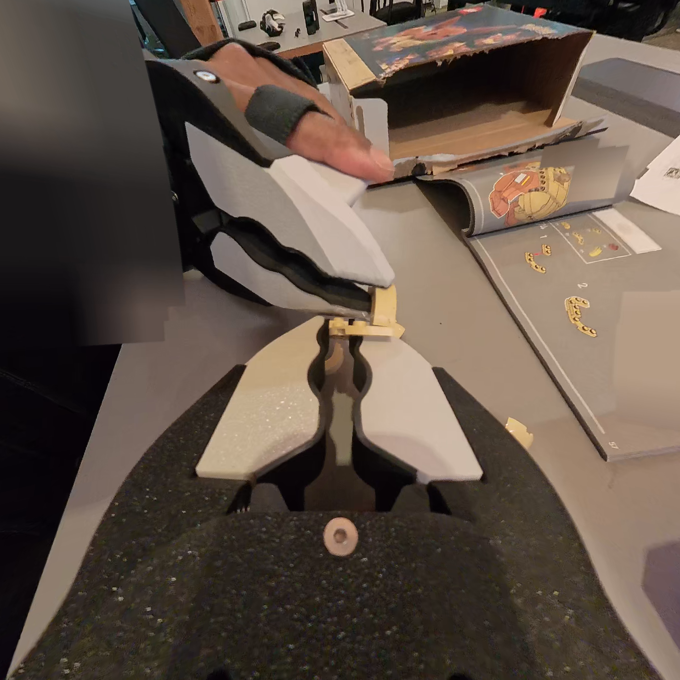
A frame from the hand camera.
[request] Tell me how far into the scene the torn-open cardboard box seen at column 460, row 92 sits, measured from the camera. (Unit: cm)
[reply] 44.9 cm.
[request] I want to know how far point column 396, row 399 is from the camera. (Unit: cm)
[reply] 8.3 cm.
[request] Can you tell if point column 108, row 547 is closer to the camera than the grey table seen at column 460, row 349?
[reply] Yes.
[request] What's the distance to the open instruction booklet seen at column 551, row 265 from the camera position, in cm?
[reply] 21.6 cm.
